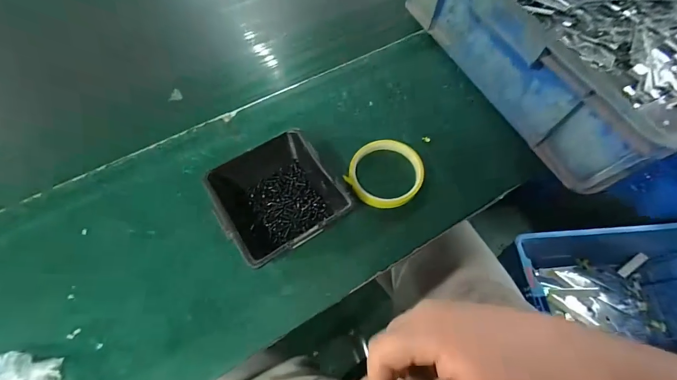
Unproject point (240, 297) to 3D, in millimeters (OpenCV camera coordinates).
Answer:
(-104, 114, 343)

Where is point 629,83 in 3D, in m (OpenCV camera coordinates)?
(0.435, -0.160, 0.483)

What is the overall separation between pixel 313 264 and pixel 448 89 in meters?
0.316

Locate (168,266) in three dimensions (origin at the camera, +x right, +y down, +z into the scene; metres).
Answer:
(-0.187, 0.084, 0.355)

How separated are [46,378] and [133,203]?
182 mm

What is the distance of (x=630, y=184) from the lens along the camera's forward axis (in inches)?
42.57

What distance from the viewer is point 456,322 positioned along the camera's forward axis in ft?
0.725

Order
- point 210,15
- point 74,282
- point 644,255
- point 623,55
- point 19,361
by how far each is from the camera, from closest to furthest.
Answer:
point 19,361 → point 74,282 → point 623,55 → point 210,15 → point 644,255

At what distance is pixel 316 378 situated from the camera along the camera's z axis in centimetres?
45.9

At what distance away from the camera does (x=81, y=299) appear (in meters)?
0.335

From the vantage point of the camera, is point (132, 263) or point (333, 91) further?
point (333, 91)

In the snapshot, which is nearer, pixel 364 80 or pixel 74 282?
pixel 74 282

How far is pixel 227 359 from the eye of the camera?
0.315 meters

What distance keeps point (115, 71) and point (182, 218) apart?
26.75 inches

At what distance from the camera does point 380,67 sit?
0.492 meters

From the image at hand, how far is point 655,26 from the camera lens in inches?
19.98

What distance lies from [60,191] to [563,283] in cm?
128.0

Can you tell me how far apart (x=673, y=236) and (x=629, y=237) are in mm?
132

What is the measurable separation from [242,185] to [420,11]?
0.390 meters

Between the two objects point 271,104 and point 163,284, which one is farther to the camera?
point 271,104

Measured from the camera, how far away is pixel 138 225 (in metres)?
0.376

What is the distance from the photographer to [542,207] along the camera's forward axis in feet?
4.147

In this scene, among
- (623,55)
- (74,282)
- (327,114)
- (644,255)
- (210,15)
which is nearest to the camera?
(74,282)
